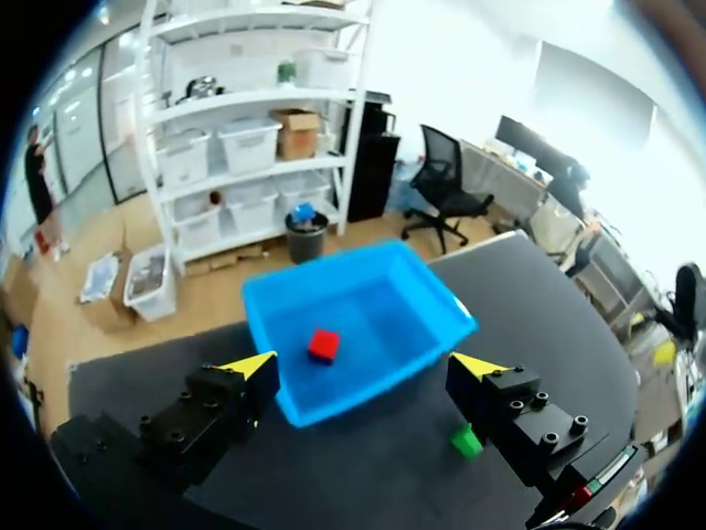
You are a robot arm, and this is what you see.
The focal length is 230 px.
[request] The green cube @ (466, 442) is how far from the camera (cm)? Leave out the unit.
[reply] 18.4
[request] Tell me the distance between the camera and the spot at (419, 243). Answer in cm. Leave out the unit.
[reply] 175.1
[request] Need the camera-distance difference: the spot at (510, 180) minus the red cube @ (322, 345). Answer in cm. Leave out the unit.
[reply] 208.5
[request] Find the real distance, not the image one, between the green cube @ (466, 442) and the red cube @ (322, 345). Answer in cm. Leave out the unit.
[reply] 19.8
[request] is the spot at (483, 149) closer than 100 cm to the camera
(yes/no)
[reply] No
